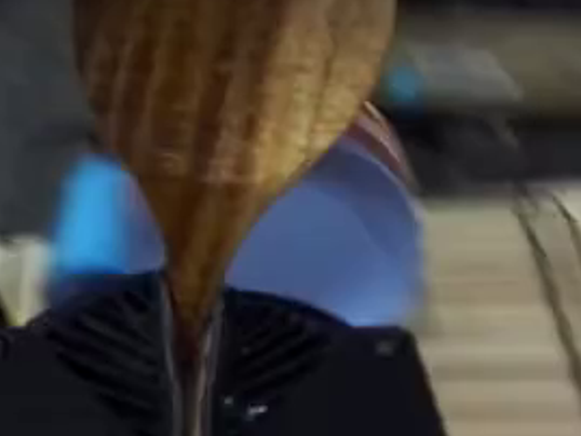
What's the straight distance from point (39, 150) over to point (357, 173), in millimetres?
Just about 1593 mm.
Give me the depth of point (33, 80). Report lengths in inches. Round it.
It's roughly 81 in from the lens.
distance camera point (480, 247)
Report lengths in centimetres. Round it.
I'd estimate 62 cm.
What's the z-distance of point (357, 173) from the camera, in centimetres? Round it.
Roughly 46 cm.
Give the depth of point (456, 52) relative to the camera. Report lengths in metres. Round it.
Roughly 1.92 m from the viewpoint.
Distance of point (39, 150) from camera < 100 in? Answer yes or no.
yes
